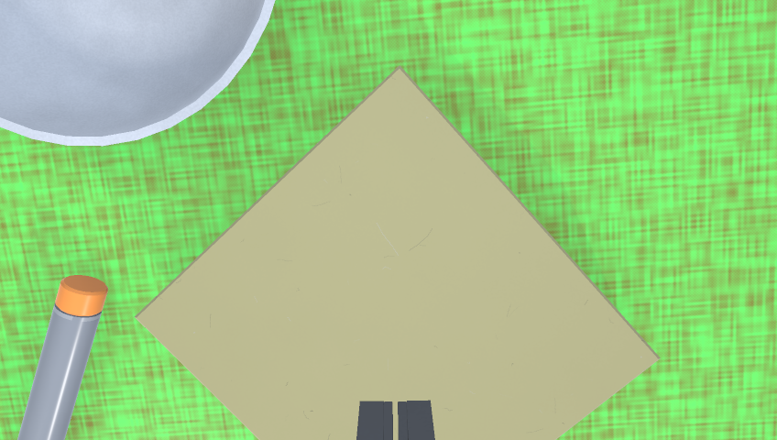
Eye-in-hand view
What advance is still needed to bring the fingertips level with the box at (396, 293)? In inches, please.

3.3 in.

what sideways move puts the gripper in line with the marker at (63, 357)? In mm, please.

Left: 128 mm.

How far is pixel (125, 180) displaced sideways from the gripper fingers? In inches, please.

Left: 4.2 in.

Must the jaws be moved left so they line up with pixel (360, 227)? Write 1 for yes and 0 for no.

1

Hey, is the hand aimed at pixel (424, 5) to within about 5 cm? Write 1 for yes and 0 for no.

0

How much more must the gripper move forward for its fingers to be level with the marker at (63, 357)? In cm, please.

10.4 cm.

